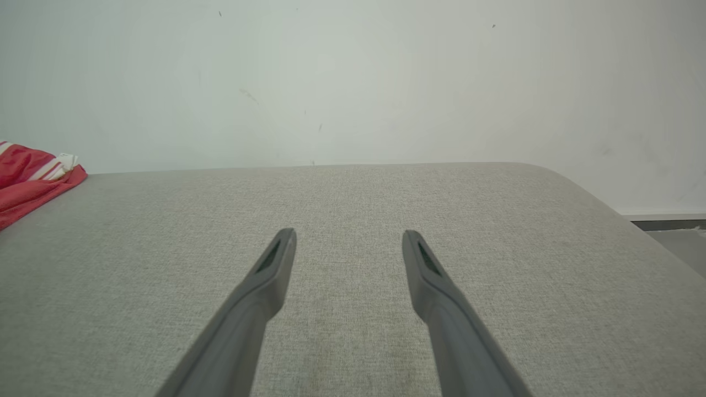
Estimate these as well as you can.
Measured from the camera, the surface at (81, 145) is 70.4 centimeters away.
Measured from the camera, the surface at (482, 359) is 6.1 centimeters away.
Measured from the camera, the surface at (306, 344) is 17.4 centimeters away.
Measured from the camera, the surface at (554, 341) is 17.5 centimeters away.
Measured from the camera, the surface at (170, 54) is 58.0 centimeters away.
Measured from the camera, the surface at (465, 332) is 6.7 centimeters away.
